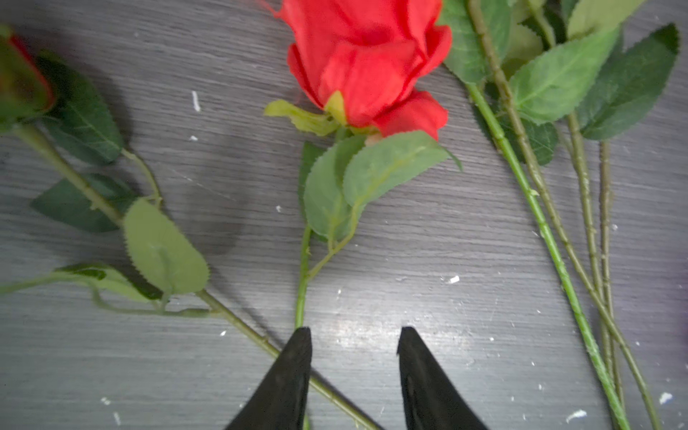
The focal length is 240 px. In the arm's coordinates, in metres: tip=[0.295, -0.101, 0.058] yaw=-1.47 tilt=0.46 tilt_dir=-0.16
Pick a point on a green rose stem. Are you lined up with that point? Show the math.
Green rose stem: at (349, 409)
Spot straight below the gripper: (339, 294)
Gap right in the image ≈ 0.006 m
Gap up in the image ≈ -0.069 m
Image right, in the arm's axes = (cos(yaw), sin(yaw)) = (cos(-1.47), sin(-1.47)) = (0.101, -0.995)
Image up, in the arm's axes = (-sin(yaw), cos(yaw)) = (0.995, 0.101)
Move = gap right · image right + gap up · image up = 0.006 · (0.101, -0.995) + (-0.069) · (0.995, 0.101) = (-0.068, -0.013) m
Goal = tip + move = (0.295, -0.101) + (-0.068, -0.013) = (0.227, -0.114) m
Distance to move = √((-0.068)² + (-0.013)²) = 0.069 m
Lined up (within 0.02 m)? 0.069 ≥ 0.02, so no
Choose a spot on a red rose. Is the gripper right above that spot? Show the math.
Red rose: at (342, 27)
Spot straight below the gripper: (339, 294)
Gap right in the image ≈ -0.002 m
Gap up in the image ≈ 0.119 m
Image right, in the arm's axes = (cos(yaw), sin(yaw)) = (cos(-1.47), sin(-1.47)) = (0.101, -0.995)
Image up, in the arm's axes = (-sin(yaw), cos(yaw)) = (0.995, 0.101)
Move = gap right · image right + gap up · image up = -0.002 · (0.101, -0.995) + 0.119 · (0.995, 0.101) = (0.118, 0.014) m
Goal = tip + move = (0.295, -0.101) + (0.118, 0.014) = (0.413, -0.087) m
Distance to move = √(0.118² + 0.014²) = 0.119 m
Lined up (within 0.02 m)? 0.119 ≥ 0.02, so no
